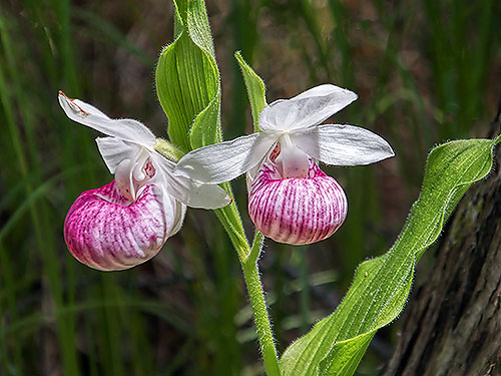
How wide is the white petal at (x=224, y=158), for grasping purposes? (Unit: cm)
1.4 cm.
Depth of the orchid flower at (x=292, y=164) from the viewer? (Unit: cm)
33.2 cm.
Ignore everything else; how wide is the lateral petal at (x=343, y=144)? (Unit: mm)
15 mm.
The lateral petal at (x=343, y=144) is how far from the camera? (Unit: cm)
33.1 cm.
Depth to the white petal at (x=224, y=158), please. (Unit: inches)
12.6 in.
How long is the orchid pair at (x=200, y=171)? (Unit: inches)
4.9 in.
